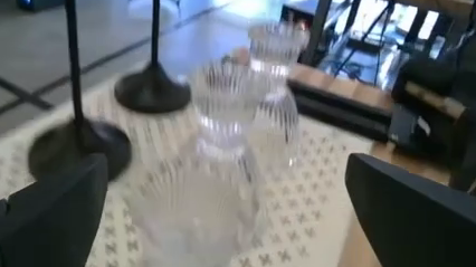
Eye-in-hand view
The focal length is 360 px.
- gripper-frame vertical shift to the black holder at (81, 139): down 0.048 m
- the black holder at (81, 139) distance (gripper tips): 0.165 m
